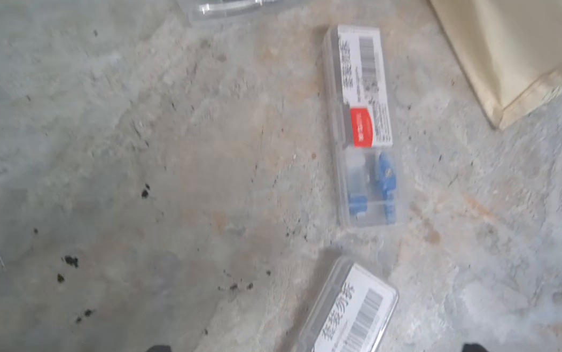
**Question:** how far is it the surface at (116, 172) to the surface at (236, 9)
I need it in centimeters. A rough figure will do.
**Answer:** 11 cm

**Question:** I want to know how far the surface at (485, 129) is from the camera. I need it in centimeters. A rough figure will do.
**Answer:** 24 cm

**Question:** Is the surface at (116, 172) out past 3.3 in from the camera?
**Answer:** Yes

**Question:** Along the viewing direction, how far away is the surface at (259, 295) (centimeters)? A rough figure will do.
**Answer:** 21 cm

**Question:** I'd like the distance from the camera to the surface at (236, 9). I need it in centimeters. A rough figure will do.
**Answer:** 23 cm

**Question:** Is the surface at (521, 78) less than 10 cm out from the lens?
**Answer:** No

